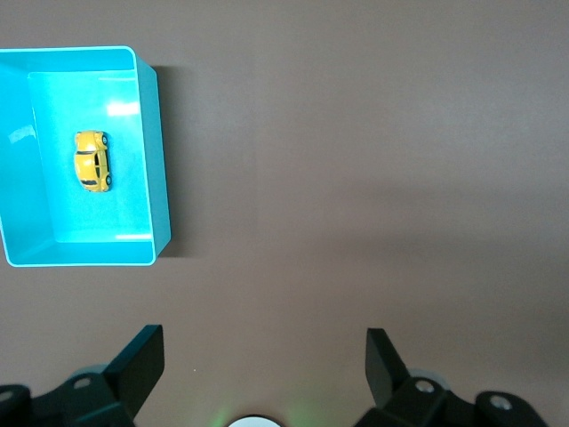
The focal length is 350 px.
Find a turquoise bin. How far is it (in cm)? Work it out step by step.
Position in the image: (60, 92)
Edges: (81, 48), (86, 265)
Size in pixels = √((86 - 81)² + (265 - 48)²) = 217 px
Actual size ≈ 32.6 cm
Depth = focal length × actual size / size in pixels = 350 × 32.6 / 217 = 52.6 cm
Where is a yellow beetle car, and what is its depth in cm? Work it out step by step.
Position in the image: (92, 159)
Edges: (88, 131), (95, 191)
Size in pixels = √((95 - 88)² + (191 - 131)²) = 60 px
Actual size ≈ 10.2 cm
Depth = focal length × actual size / size in pixels = 350 × 10.2 / 60 = 59.5 cm
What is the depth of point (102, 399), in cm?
9.6
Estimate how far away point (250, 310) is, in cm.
66.4
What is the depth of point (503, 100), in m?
0.573
